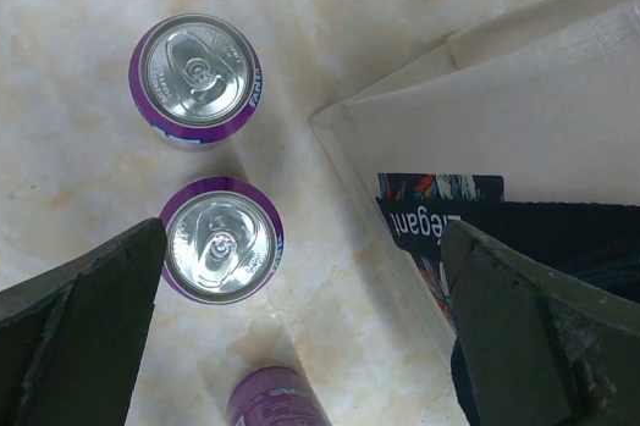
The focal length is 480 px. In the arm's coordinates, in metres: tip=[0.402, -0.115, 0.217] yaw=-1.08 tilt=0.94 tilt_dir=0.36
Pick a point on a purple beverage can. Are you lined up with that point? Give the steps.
Purple beverage can: pixel (279, 425)
Where the gripper would land if it went straight down: (274, 222)
Offset right in the picture ≈ 0.006 m
Offset up in the picture ≈ -0.113 m
Picture right, in the arm's axes = (cos(yaw), sin(yaw)) = (cos(-1.08), sin(-1.08)) = (0.471, -0.882)
Picture up, in the arm's axes = (-sin(yaw), cos(yaw)) = (0.882, 0.471)
Move = offset right · picture right + offset up · picture up = 0.006 · (0.471, -0.882) + (-0.113) · (0.882, 0.471) = (-0.097, -0.059) m
Goal = tip + move = (0.402, -0.115) + (-0.097, -0.059) = (0.305, -0.174) m
Distance to move = √((-0.097)² + (-0.059)²) = 0.114 m
Lined up (within 0.02 m)? 0.114 ≥ 0.02, so no
